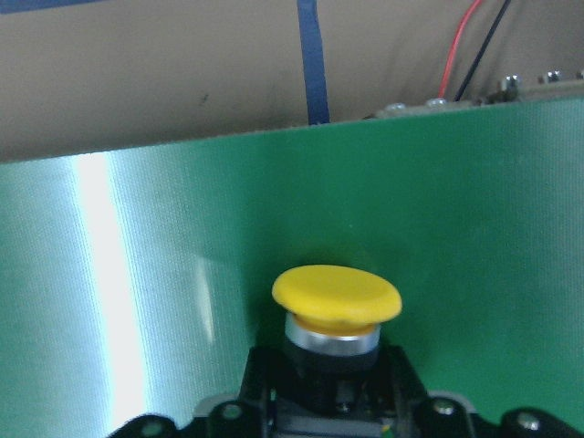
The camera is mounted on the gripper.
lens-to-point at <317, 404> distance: 4.9 inches
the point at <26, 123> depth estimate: 8.4 inches
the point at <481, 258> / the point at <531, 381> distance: 2.0 inches
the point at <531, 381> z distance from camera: 6.2 inches
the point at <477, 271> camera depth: 6.0 inches
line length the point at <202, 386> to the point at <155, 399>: 0.7 inches
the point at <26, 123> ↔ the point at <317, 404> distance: 7.8 inches
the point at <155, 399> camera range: 6.2 inches
